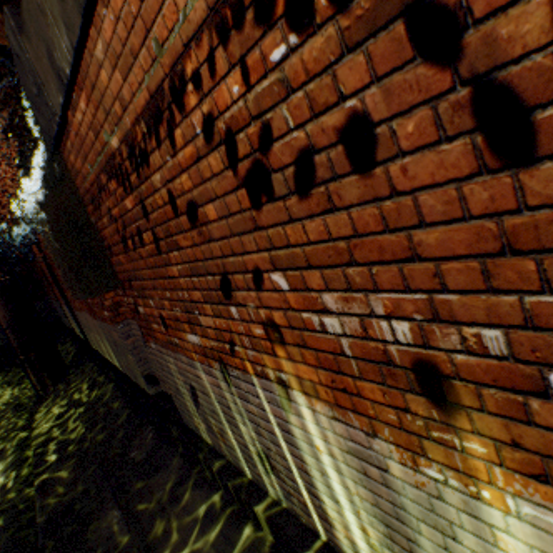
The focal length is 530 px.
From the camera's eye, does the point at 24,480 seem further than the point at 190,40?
Yes

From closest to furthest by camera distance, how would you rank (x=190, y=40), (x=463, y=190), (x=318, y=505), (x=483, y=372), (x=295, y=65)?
1. (x=463, y=190)
2. (x=483, y=372)
3. (x=295, y=65)
4. (x=190, y=40)
5. (x=318, y=505)

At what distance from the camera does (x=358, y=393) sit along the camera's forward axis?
225 cm

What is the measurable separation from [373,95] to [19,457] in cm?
1215

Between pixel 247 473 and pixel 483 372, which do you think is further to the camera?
pixel 247 473

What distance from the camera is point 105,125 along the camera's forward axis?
3784mm

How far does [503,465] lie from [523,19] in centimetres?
122

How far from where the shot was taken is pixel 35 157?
7623mm

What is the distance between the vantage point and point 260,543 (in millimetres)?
4131

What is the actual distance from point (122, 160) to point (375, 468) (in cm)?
269

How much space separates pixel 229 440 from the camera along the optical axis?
15.9 ft

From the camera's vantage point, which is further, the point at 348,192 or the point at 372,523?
the point at 372,523

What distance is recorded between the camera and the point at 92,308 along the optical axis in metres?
10.4

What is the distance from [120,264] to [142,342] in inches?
107

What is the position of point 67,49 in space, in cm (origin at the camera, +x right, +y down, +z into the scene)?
(-136, -145, 352)

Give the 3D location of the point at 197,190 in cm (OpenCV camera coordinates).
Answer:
(-42, -44, 283)

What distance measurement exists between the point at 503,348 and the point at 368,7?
0.92m

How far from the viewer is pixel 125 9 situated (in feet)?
8.60

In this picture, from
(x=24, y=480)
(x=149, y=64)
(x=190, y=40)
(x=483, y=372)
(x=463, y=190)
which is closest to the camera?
(x=463, y=190)

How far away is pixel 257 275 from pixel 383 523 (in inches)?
54.9

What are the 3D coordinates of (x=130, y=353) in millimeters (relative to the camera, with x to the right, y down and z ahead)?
(-2353, 1268, 8331)

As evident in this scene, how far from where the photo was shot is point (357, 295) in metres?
1.95

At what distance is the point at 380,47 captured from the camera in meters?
1.39
